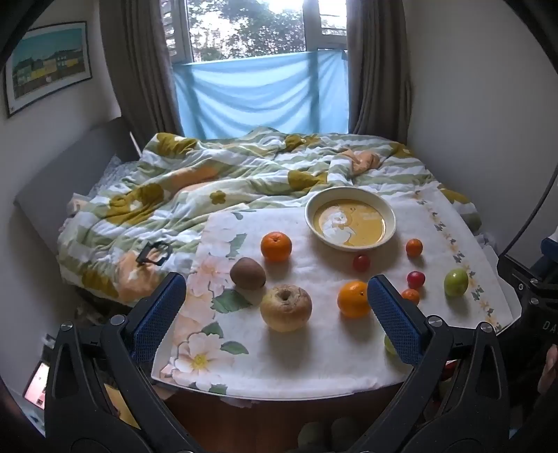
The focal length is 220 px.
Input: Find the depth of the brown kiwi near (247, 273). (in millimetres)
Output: about 337 millimetres
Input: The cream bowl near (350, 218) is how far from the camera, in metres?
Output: about 0.461 metres
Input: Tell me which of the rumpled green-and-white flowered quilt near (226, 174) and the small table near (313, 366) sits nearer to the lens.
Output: the small table
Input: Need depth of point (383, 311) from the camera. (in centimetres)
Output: about 8.9 centimetres
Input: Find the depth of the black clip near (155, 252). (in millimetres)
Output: about 685 millimetres
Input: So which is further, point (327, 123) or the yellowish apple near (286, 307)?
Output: point (327, 123)
